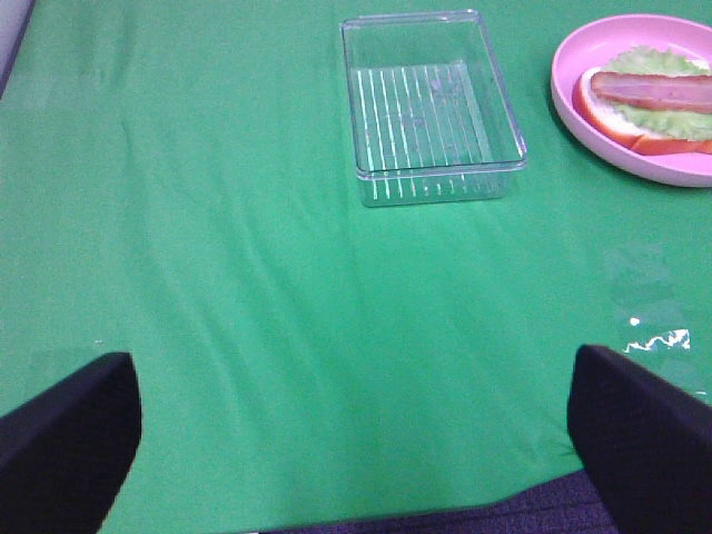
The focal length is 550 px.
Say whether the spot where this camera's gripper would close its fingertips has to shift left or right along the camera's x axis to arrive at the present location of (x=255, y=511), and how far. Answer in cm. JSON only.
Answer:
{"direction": "left", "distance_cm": 5.9}

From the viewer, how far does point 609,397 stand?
0.105 meters

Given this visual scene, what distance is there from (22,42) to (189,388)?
1.421ft

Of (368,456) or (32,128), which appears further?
(32,128)

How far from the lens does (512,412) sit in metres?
0.367

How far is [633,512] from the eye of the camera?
9.9 centimetres

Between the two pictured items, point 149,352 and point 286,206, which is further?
point 286,206

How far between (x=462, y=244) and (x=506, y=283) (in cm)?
4.6

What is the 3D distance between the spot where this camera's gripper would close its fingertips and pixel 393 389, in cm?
26.4

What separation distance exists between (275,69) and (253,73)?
23 millimetres

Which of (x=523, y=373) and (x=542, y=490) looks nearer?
(x=542, y=490)

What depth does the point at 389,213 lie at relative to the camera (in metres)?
0.456

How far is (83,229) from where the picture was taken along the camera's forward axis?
447mm

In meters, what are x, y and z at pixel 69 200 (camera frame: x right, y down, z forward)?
(-0.237, -0.035, 0.462)

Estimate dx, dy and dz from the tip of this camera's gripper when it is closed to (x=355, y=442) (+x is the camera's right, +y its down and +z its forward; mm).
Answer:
(1, 97, 235)

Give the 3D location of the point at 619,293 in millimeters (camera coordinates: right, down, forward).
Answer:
(199, 38, 416)

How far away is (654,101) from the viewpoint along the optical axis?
0.483 m

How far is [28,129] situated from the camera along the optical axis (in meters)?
0.507

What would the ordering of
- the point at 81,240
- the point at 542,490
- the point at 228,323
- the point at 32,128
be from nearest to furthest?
the point at 542,490
the point at 228,323
the point at 81,240
the point at 32,128

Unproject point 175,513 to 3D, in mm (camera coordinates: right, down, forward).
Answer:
(-107, 163, 333)

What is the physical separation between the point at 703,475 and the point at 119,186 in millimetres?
472

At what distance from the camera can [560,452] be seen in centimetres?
35.3

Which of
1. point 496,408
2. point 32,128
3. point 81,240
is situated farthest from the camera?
point 32,128

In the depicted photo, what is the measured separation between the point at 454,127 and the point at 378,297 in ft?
0.629

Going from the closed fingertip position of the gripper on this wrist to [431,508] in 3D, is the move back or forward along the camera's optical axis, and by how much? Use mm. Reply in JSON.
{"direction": "forward", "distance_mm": 215}

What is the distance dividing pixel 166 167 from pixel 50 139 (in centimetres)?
11.4

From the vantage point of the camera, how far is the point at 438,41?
21.31 inches
